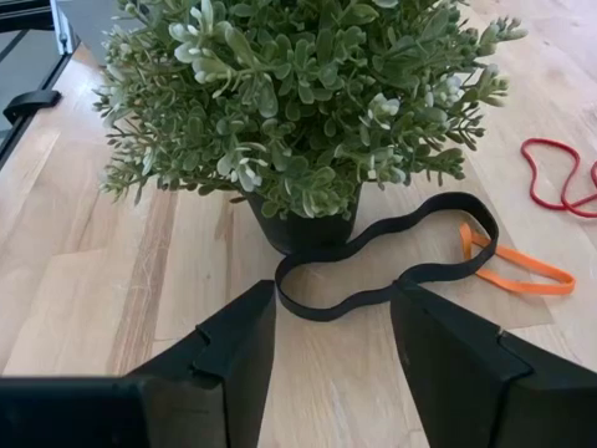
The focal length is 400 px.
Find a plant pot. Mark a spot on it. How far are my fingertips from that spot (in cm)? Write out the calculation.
Where the fingertips would meet: at (332, 294), depth ≈ 10.9 cm
Plant pot: at (297, 234), depth ≈ 25.4 cm
Ahead = object depth - fingertip depth = 25.4 - 10.9 = 14.5 cm
Right of the fingertips ≈ -0.8 cm
Down from the fingertips ≈ -1.3 cm
Total distance = sqrt(ahead^2 + right^2 + down^2) = sqrt(14.5^2 + (-0.8)^2 + (-1.3)^2) = 14.6 cm
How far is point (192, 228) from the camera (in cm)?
30.2
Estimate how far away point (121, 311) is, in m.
0.262
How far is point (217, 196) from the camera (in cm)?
32.2
